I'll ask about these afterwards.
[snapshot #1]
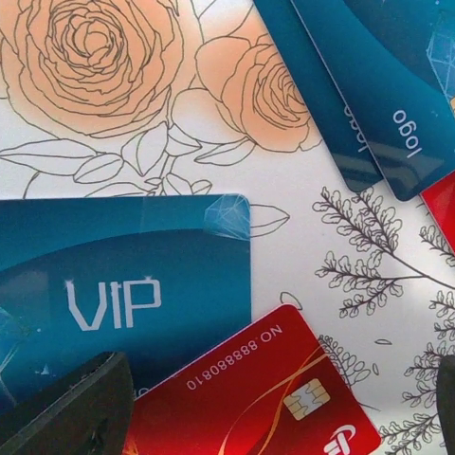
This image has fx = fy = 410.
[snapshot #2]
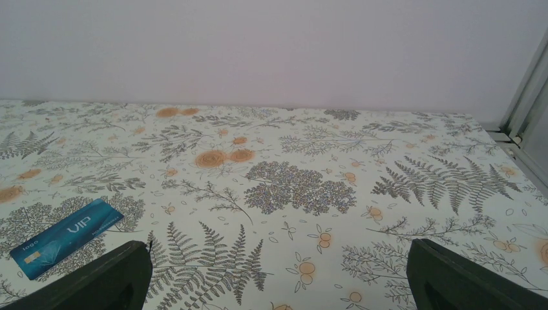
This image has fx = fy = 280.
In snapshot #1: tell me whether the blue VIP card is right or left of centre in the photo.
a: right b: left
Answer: a
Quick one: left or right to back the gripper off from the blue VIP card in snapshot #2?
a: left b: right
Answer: b
